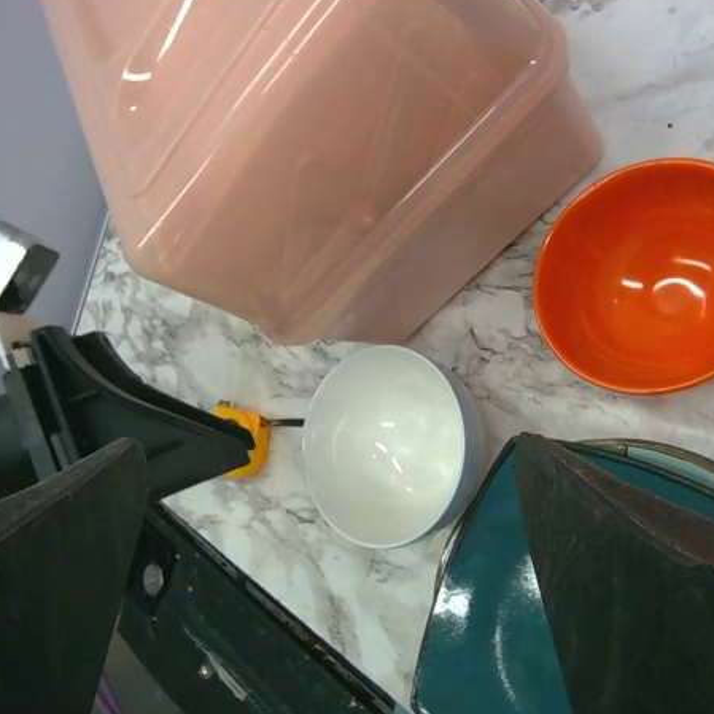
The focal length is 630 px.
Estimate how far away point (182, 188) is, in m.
0.273
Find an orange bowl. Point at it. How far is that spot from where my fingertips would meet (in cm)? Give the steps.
Where the fingertips would meet: at (328, 447), depth ≈ 14.9 cm
Orange bowl: at (660, 274), depth ≈ 31.3 cm
Ahead = object depth - fingertip depth = 31.3 - 14.9 = 16.4 cm
Right of the fingertips ≈ 16.1 cm
Down from the fingertips ≈ -6.5 cm
Distance = √(ahead² + right² + down²) = √(16.4² + 16.1² + (-6.5)²) = 23.9 cm
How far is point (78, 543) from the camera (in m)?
0.109
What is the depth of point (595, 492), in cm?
10.1
